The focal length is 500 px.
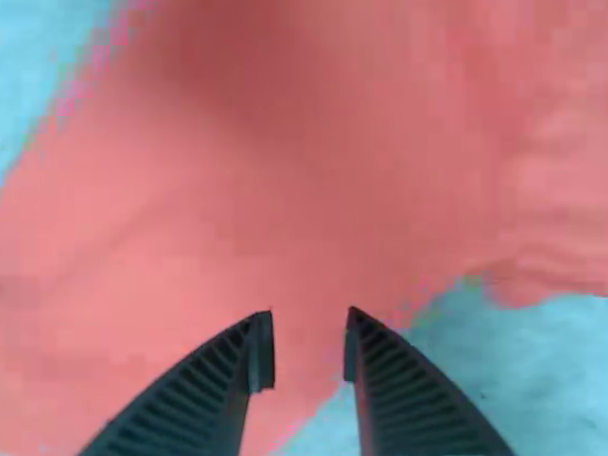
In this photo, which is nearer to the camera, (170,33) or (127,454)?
(127,454)

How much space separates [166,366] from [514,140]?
0.17 meters

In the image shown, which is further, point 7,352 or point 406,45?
point 7,352

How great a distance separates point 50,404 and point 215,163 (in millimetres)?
135

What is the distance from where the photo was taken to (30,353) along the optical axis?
0.21 metres

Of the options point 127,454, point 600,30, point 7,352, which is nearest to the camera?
point 127,454

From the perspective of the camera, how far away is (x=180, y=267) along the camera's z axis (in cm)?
20.1

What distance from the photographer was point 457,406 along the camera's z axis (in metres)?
0.09

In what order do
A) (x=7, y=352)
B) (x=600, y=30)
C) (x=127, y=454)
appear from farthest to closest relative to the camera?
(x=7, y=352) → (x=600, y=30) → (x=127, y=454)

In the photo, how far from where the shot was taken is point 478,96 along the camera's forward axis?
0.18m

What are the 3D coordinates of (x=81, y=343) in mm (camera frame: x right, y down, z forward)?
(-95, 50, 212)

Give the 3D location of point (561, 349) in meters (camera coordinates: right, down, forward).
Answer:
(0.105, 0.049, 0.202)

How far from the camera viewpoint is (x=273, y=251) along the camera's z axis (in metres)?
0.20

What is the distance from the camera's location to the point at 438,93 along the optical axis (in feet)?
0.59

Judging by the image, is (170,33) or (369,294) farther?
(369,294)

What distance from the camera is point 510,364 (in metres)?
0.20

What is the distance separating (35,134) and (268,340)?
0.13 metres

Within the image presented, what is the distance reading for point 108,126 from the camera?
18.7 cm

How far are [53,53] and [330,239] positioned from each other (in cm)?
12.2

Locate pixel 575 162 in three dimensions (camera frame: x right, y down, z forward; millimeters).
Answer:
(99, -24, 183)

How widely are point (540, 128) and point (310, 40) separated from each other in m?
0.09

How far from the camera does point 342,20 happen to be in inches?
6.87

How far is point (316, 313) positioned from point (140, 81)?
0.364ft
